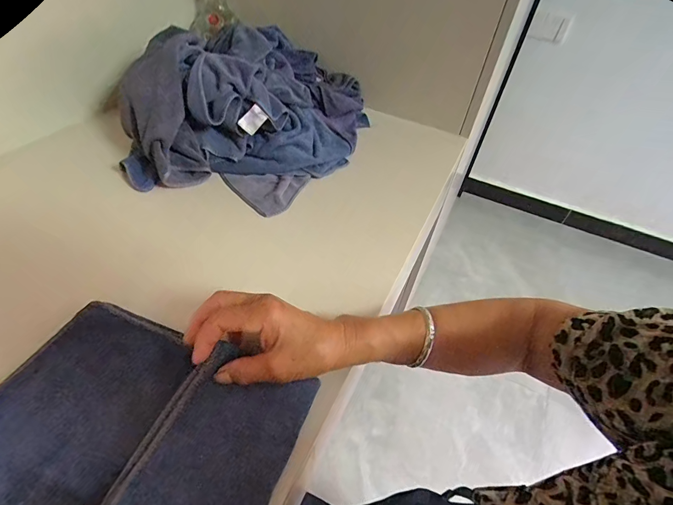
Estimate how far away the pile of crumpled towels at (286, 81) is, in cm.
58.3
